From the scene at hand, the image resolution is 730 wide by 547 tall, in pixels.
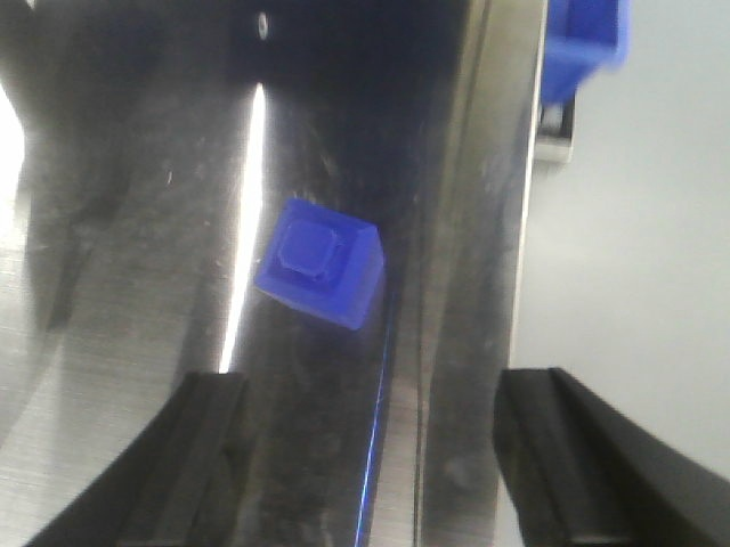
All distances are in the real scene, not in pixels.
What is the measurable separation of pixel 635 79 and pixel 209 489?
1250 mm

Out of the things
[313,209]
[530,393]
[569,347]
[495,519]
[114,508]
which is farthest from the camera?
[569,347]

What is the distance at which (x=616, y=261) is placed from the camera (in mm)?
1002

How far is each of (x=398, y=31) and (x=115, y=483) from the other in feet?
1.05

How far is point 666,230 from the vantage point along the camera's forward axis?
1.02 metres

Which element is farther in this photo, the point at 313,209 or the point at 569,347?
the point at 569,347

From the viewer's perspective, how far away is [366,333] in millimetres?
301

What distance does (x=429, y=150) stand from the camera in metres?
0.32

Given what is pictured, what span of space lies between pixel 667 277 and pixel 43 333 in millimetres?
1000

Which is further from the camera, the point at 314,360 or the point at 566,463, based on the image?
the point at 314,360

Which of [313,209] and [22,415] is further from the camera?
[22,415]

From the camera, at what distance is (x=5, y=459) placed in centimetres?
29.3

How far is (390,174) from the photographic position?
32.1 centimetres

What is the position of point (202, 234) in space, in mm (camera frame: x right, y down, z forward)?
(-92, -12, 318)

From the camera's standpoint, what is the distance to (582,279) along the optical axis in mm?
1007

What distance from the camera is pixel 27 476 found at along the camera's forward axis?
0.952ft

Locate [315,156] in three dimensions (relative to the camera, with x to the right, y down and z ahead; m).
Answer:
(-0.029, -0.058, 0.326)

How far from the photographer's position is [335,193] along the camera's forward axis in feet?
1.05

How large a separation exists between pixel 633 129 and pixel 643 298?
0.33 meters

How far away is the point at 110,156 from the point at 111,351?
0.12 metres

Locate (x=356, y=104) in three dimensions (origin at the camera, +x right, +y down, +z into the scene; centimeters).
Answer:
(-0.5, -9.0, 33.4)

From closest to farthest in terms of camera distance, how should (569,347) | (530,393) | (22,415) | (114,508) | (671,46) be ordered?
(114,508), (530,393), (22,415), (569,347), (671,46)

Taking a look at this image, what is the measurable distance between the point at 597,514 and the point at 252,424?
9.50 inches
